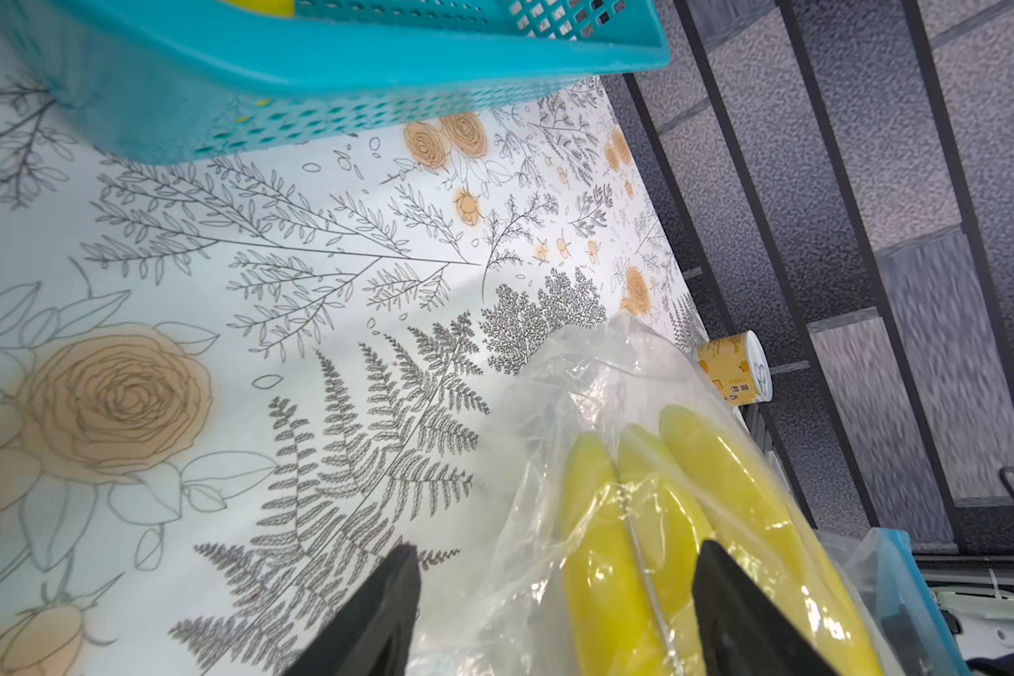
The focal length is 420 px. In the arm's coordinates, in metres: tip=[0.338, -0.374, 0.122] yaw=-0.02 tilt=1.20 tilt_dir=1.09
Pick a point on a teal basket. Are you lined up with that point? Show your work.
Teal basket: pixel (253, 70)
Where the gripper would land if lowered straight down: (346, 568)
Offset right in the picture ≈ -0.083 m
Offset up in the picture ≈ 0.063 m
Picture right, in the arm's axes = (cos(yaw), sin(yaw)) = (cos(-0.02), sin(-0.02)) = (1.000, -0.020)
Picture up, in the arm's axes = (-sin(yaw), cos(yaw)) = (0.020, 1.000)
Move = offset right × picture right + offset up × picture up = -0.083 × (1.000, -0.020) + 0.063 × (0.020, 1.000) = (-0.082, 0.065) m
Goal = tip + move = (0.338, -0.374) + (-0.082, 0.065) = (0.256, -0.309) m
Length of the move = √((-0.082)² + 0.065²) = 0.105 m
Lined up (within 0.02 m)? 0.105 ≥ 0.02, so no
